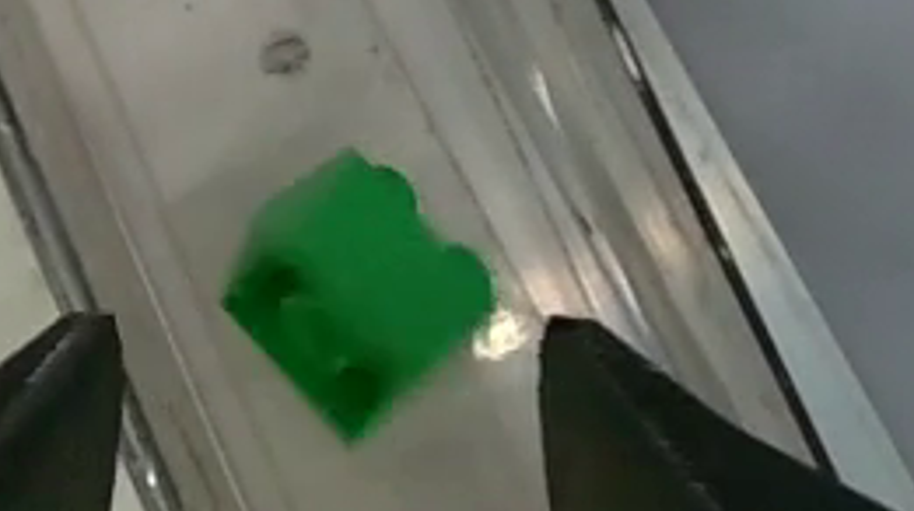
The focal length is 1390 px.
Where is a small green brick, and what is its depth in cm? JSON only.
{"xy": [348, 288], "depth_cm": 22.2}
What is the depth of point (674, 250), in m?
0.24
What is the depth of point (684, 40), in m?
0.23
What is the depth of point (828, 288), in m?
0.23
